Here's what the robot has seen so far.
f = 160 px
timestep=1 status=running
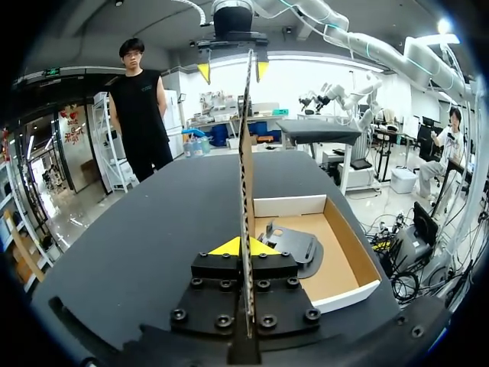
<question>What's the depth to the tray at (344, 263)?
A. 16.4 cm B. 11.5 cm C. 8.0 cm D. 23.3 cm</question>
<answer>A</answer>
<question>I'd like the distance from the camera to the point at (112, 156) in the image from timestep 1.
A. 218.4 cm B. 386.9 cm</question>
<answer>A</answer>
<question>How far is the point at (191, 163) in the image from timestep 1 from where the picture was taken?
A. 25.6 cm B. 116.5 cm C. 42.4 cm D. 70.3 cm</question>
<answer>D</answer>
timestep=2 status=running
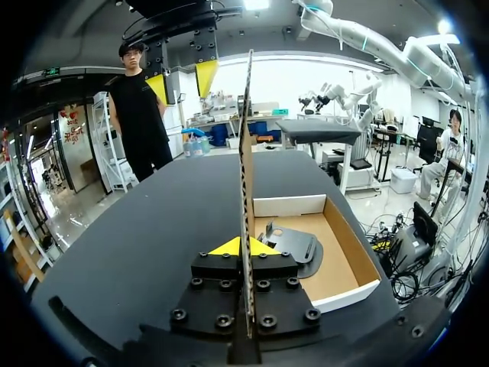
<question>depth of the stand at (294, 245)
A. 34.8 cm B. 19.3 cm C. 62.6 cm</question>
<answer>B</answer>
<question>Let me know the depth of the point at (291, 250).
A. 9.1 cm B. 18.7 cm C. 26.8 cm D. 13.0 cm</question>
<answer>B</answer>
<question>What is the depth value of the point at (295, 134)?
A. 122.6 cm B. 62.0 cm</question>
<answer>A</answer>
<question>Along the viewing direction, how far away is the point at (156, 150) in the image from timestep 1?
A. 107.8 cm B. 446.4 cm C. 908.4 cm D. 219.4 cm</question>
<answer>A</answer>
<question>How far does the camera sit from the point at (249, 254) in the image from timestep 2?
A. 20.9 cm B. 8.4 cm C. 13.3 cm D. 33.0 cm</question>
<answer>B</answer>
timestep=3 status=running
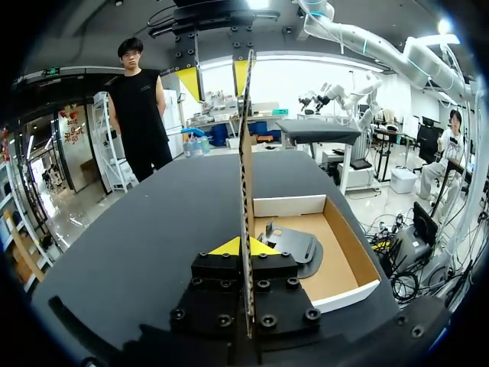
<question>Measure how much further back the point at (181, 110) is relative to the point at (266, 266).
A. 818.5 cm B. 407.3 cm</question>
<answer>B</answer>
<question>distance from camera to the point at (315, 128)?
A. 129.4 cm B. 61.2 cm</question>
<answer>A</answer>
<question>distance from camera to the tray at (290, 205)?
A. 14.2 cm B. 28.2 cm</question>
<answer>B</answer>
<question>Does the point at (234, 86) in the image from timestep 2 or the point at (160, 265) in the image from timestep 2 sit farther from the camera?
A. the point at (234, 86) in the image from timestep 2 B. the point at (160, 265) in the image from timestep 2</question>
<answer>A</answer>
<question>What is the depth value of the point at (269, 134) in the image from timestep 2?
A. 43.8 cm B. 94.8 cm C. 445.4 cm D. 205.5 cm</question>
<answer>C</answer>
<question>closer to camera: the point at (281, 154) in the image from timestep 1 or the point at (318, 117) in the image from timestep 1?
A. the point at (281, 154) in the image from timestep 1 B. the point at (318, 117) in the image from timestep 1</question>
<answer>A</answer>
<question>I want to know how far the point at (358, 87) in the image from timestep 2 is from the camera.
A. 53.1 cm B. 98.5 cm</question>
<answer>B</answer>
